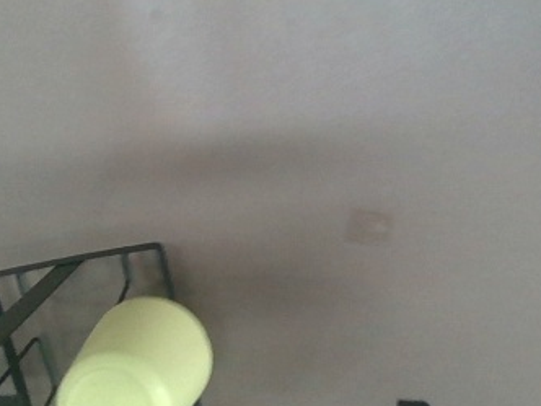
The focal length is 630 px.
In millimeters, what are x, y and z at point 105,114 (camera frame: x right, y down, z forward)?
(-112, -60, 425)

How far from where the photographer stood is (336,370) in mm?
462

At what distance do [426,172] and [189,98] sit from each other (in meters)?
0.166

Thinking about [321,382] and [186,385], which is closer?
[186,385]

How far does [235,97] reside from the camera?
0.420 metres

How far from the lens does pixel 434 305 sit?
0.448 m

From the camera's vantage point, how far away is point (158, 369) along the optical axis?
0.315 metres

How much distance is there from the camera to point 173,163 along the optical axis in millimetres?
431

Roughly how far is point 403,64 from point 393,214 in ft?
0.331

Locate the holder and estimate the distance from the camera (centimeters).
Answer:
(65, 274), 41.0 centimeters

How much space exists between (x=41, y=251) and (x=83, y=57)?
0.141 m

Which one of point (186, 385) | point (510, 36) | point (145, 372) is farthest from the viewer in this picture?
point (510, 36)

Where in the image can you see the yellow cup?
(134, 380)

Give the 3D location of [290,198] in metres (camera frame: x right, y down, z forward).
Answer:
(0.014, -0.004, 0.434)

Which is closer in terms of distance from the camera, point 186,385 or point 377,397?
point 186,385

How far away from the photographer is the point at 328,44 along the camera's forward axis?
1.347 ft

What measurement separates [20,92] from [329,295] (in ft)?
0.840

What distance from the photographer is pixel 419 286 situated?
1.460 ft

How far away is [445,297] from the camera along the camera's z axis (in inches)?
17.57
